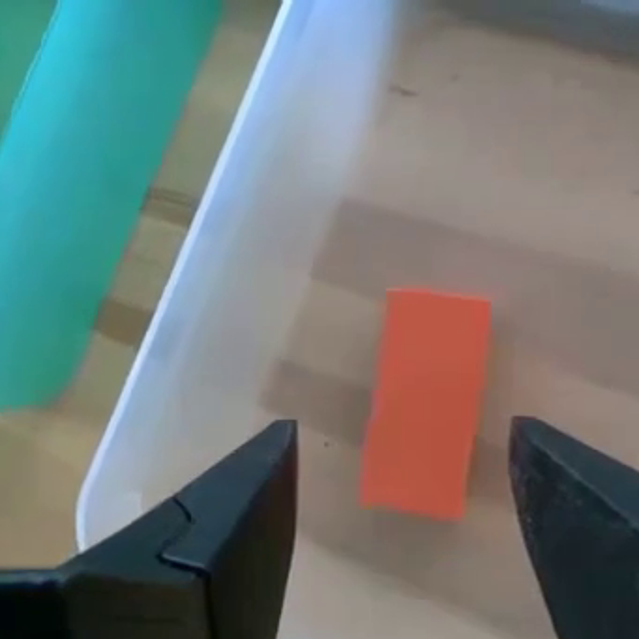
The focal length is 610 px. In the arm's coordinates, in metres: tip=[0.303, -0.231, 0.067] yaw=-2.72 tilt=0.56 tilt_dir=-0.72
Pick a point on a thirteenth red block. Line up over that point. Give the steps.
Thirteenth red block: pixel (426, 398)
Spot straight below the gripper: (445, 438)
Offset right in the image: about -0.005 m
Offset up in the image: about 0.011 m
Image right, in the arm's axes = (cos(yaw), sin(yaw)) = (cos(-2.72), sin(-2.72)) = (-0.912, -0.409)
Image up, in the arm's axes = (-sin(yaw), cos(yaw)) = (0.409, -0.912)
Move = offset right * image right + offset up * image up = -0.005 * (-0.912, -0.409) + 0.011 * (0.409, -0.912) = (0.009, -0.008) m
Goal = tip + move = (0.303, -0.231) + (0.009, -0.008) = (0.312, -0.239) m
Length of the move = sqrt(0.009^2 + (-0.008)^2) = 0.012 m
Lined up to begin with (within 0.02 m)? 0.012 < 0.02, so yes
